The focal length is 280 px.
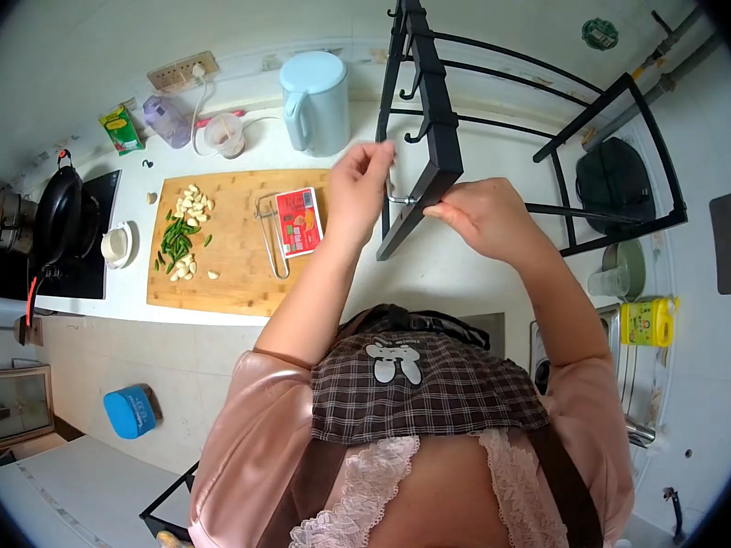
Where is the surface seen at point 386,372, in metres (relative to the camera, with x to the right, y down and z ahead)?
(0.021, 0.100, 0.272)

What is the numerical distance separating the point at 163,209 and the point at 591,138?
1.44 m

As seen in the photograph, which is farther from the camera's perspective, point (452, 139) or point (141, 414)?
point (141, 414)

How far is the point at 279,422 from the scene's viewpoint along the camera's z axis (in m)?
0.21

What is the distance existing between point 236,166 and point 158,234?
0.28 m

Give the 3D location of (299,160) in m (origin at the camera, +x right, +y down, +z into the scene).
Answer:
(-0.160, -0.275, 0.633)

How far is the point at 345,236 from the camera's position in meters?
0.28

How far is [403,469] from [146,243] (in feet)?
2.59

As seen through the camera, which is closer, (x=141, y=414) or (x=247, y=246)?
(x=247, y=246)

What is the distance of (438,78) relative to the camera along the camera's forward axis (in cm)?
19.9

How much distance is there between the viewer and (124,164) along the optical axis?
61.4 centimetres

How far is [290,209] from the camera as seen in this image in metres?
0.57

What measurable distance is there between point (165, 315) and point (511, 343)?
0.89 metres

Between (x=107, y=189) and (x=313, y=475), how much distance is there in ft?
3.14

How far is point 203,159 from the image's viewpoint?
65.1 cm

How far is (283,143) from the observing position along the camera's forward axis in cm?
63.6

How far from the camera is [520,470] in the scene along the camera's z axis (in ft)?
0.52

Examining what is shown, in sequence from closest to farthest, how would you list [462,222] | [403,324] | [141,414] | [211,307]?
[462,222] < [403,324] < [211,307] < [141,414]

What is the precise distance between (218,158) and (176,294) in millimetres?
381

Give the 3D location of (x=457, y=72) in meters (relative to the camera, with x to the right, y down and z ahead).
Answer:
(0.239, -0.510, 0.552)

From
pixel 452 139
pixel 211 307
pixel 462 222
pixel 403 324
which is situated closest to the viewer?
pixel 452 139

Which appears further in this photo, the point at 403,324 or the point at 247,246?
the point at 247,246

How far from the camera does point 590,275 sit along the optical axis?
66.5cm
